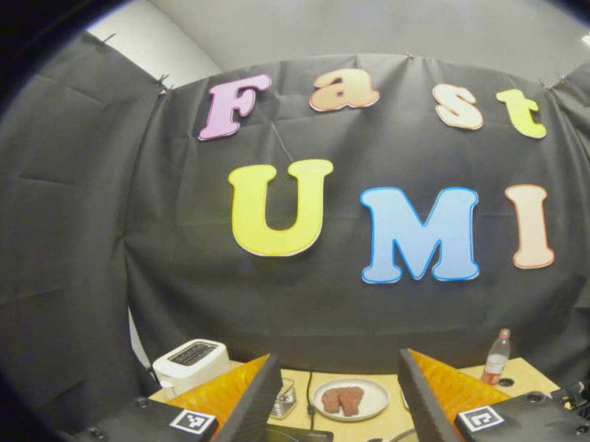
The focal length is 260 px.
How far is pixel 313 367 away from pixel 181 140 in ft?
3.806

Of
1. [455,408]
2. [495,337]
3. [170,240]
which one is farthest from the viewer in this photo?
[170,240]

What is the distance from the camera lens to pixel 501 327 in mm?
534

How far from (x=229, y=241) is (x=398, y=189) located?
580mm

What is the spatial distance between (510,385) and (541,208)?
0.689m

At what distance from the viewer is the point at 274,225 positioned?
81.0 centimetres

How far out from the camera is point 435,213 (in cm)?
68.4

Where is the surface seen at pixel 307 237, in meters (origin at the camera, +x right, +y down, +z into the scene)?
(0.039, 0.056, 0.766)

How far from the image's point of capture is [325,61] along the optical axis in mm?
925

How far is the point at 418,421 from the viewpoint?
2.64 inches

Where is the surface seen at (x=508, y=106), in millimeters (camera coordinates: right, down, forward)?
(874, -610, 672)

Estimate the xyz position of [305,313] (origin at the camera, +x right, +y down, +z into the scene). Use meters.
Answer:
(0.027, 0.331, 0.741)

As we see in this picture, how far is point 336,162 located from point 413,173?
25.2 centimetres

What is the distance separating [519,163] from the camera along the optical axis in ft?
2.029

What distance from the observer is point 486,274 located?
0.596 m

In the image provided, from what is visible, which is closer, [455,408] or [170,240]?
[455,408]

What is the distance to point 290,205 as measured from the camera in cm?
81.0

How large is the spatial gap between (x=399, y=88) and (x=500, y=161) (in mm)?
496

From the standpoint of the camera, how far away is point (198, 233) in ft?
2.778

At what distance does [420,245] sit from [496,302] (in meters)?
0.347

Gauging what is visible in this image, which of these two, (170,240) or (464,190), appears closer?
(464,190)

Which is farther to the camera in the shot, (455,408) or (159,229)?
(159,229)

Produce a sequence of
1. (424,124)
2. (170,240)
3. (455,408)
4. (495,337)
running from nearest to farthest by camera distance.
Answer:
(455,408), (495,337), (424,124), (170,240)
